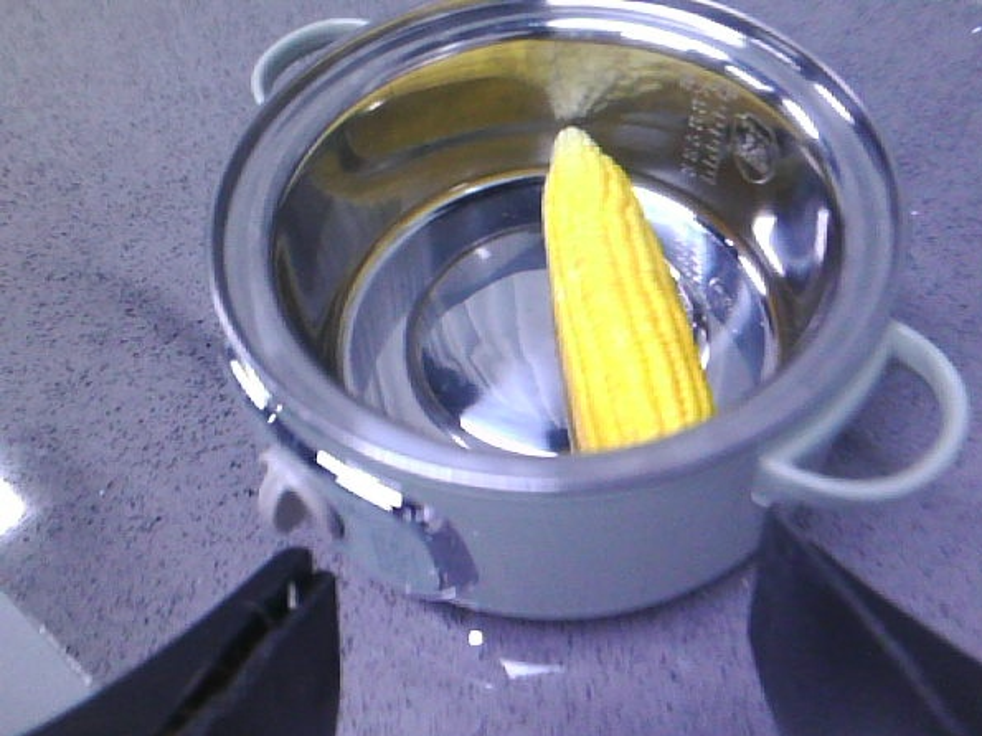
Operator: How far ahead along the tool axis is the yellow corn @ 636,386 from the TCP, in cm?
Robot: About 16 cm.
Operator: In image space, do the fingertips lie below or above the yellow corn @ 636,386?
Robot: Below.
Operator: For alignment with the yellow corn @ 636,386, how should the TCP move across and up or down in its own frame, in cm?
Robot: Right by 3 cm; down by 3 cm.
